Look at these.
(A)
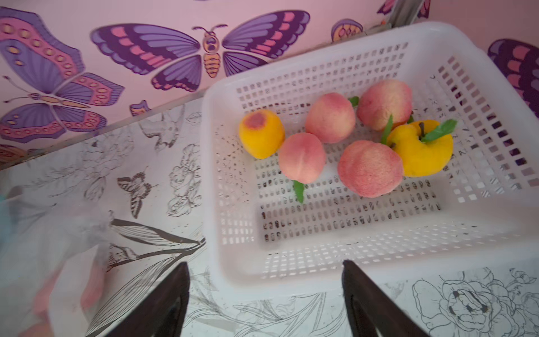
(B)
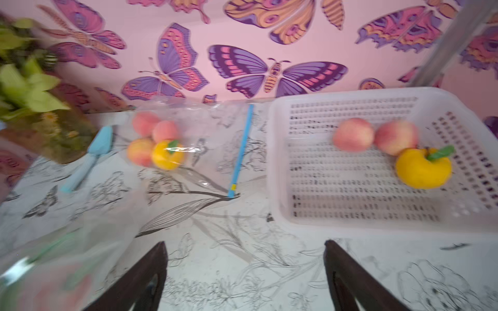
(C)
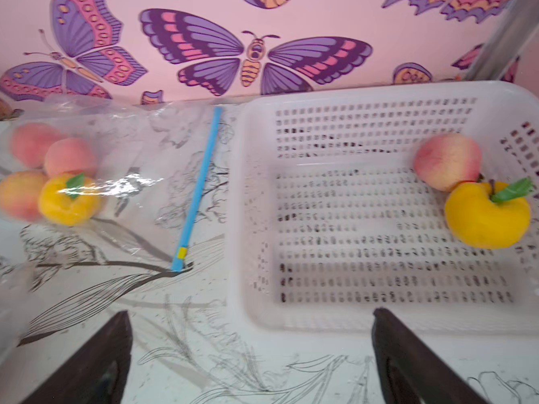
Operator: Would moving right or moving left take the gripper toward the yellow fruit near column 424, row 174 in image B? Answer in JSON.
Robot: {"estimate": "right"}
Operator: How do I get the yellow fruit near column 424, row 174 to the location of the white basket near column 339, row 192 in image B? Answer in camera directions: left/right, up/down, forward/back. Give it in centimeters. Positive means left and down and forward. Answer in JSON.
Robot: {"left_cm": 11.4, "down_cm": 4.2, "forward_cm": 6.0}
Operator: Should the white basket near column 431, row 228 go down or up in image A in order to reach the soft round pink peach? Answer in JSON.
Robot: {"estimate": "up"}
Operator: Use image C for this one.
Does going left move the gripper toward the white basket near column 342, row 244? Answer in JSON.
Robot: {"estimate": false}
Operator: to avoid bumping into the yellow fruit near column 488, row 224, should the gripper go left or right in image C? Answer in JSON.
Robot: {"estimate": "left"}
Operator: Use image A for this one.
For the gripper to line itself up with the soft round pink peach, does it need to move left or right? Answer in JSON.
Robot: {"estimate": "right"}
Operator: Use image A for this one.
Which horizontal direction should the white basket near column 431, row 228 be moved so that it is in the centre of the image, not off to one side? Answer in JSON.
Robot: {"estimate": "left"}
